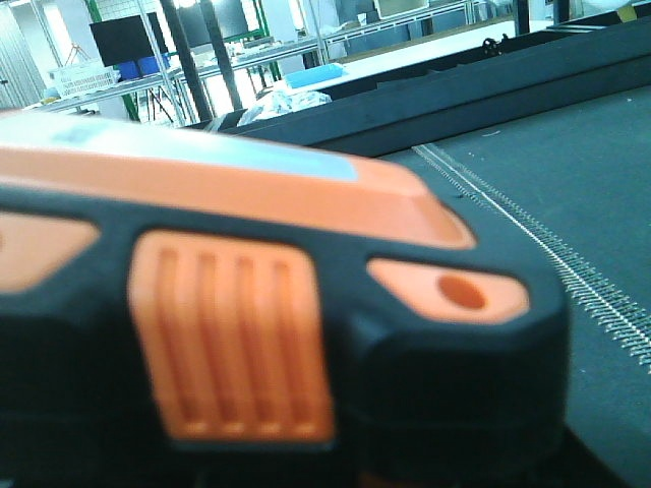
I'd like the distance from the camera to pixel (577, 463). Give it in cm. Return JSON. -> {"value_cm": 7.3}
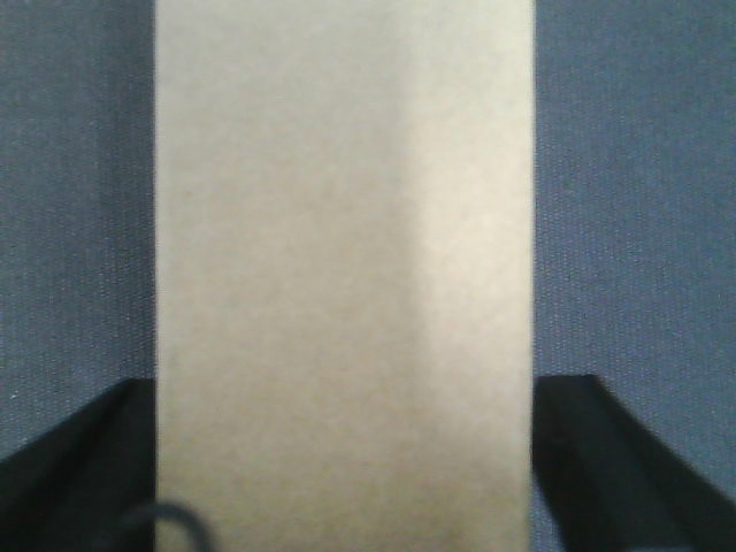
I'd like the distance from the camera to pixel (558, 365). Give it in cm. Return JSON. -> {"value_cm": 23.7}
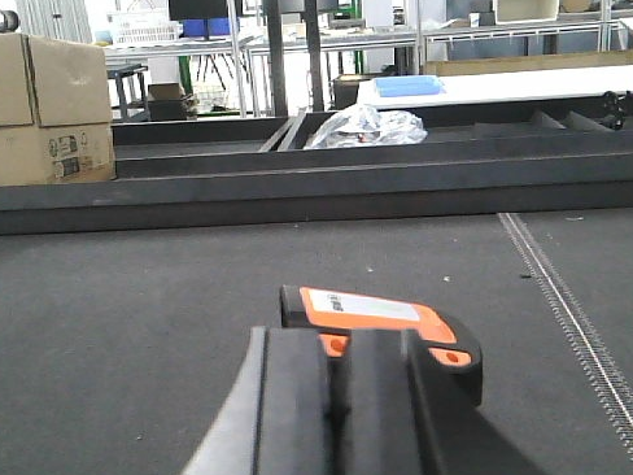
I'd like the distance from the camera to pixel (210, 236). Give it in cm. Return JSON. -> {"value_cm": 91.6}
